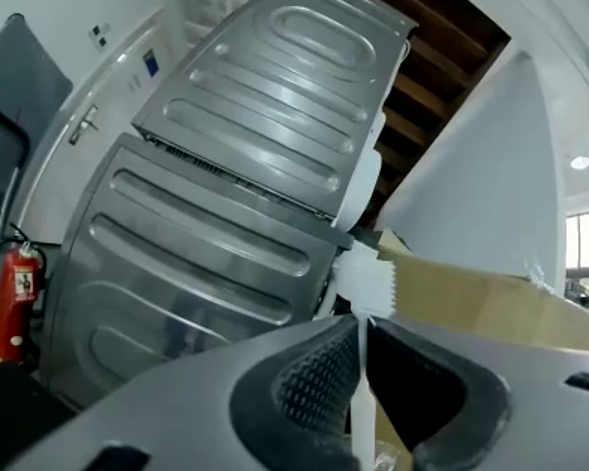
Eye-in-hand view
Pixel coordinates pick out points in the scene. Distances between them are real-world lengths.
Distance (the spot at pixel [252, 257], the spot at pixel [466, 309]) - 37.9 cm
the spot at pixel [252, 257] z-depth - 42.5 cm
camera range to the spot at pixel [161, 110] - 41.7 cm
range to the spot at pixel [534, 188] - 61.3 cm
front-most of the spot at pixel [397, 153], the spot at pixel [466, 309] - the spot at pixel [466, 309]
